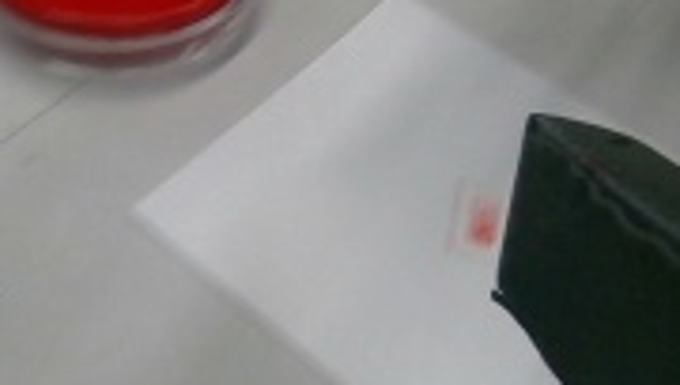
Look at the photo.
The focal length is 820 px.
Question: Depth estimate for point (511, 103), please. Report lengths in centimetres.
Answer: about 22.2 centimetres

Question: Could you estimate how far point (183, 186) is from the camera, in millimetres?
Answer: about 183 millimetres

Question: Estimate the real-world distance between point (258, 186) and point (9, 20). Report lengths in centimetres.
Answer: about 7.2 centimetres

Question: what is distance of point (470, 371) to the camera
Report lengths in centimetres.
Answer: about 17.1 centimetres

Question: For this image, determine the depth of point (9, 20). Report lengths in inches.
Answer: about 7.4 inches

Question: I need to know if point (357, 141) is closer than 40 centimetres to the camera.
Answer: yep

